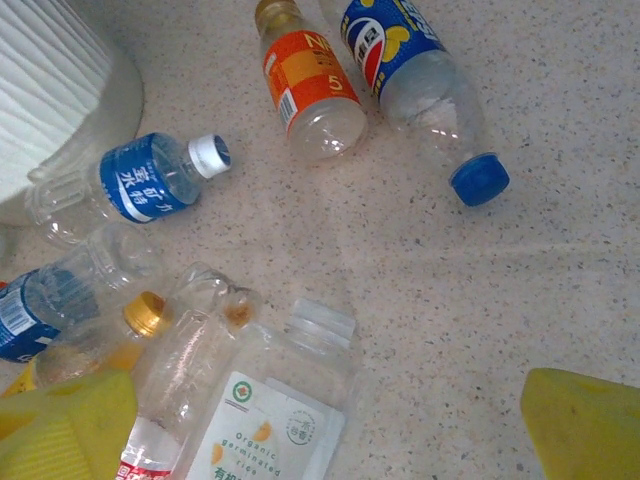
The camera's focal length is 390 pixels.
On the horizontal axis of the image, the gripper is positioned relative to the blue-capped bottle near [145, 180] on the right.
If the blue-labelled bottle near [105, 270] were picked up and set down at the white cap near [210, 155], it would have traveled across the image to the right.
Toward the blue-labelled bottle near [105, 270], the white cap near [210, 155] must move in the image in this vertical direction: down.
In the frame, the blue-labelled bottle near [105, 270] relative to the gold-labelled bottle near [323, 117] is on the left.
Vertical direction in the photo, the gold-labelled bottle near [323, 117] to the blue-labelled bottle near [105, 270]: down.
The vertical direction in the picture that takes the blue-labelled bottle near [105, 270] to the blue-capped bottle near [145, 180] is up.
